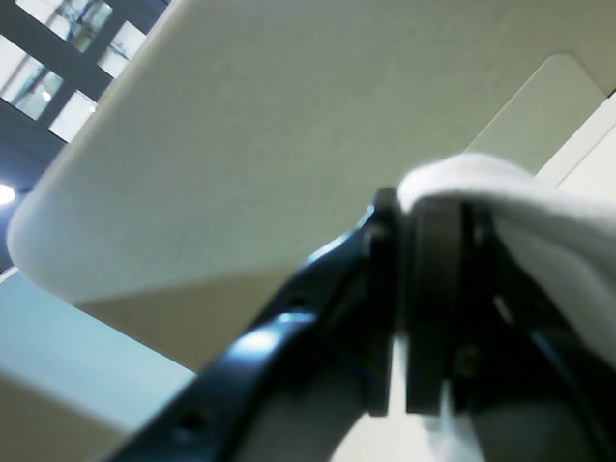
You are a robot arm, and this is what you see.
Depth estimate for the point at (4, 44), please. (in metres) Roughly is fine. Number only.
2.44
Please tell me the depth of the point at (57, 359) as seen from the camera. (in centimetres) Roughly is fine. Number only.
75
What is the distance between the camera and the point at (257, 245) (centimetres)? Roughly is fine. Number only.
67
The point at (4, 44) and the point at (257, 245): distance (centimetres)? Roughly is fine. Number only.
221
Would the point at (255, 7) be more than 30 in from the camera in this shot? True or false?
False
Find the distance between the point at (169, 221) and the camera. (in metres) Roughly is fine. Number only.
0.66
